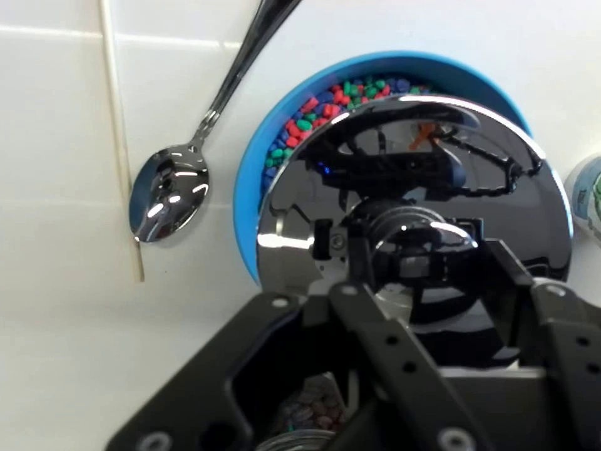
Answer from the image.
The spot at [37, 203] nearer to the lens than the spot at [313, 135]? (yes/no)

no

Depth of the spot at [126, 392] from the viewer in mm?

385 mm

How much distance separates the camera from the spot at [554, 105] in mm?

294 mm

which is nearer, the spot at [545, 304] or the spot at [260, 50]

the spot at [545, 304]

More than 100 mm between the camera and the spot at [288, 106]? (yes/no)

yes

Let me check the distance from the spot at [37, 203] to the spot at [288, 106]. (Unit: mm)

186 mm

Now find how far the spot at [313, 135] is from the spot at [554, 105]. (Unit: mm)

208 mm

how far the spot at [545, 304] from the spot at [126, 392]
(Unit: mm)

357 mm

